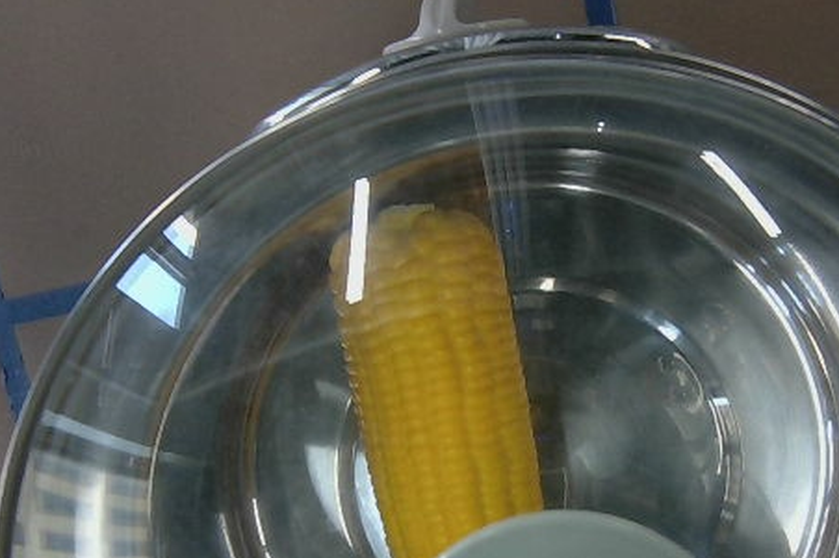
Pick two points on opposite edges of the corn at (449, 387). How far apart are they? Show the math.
Actual size ~ 4.8 cm
Opposite edges: (355, 405), (524, 374)
Size in pixels = sqrt((524 - 355)**2 + (405 - 374)**2) = 172 px
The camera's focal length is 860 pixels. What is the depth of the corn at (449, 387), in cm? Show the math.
Distance = focal length * actual size / size in pixels = 860 * 4.8 / 172 = 24.0 cm
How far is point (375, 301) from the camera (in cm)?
22.6
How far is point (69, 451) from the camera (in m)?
0.193
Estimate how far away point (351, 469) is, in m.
0.270
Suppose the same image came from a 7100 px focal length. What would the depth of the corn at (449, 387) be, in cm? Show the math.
Distance = focal length * actual size / size in pixels = 7100 * 4.8 / 172 = 198.1 cm
